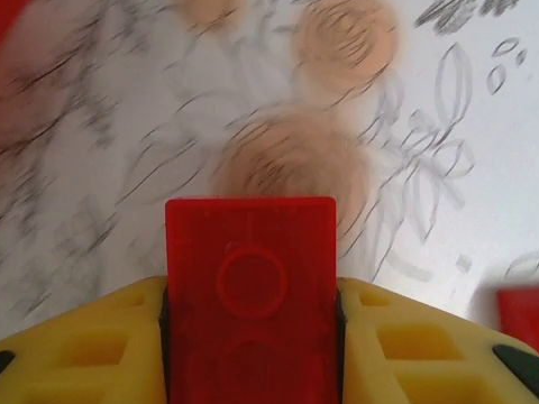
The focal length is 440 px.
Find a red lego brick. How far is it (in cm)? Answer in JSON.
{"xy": [252, 263], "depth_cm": 7.8}
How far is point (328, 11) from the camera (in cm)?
11.6
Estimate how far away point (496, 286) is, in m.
0.108
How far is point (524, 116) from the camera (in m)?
0.111
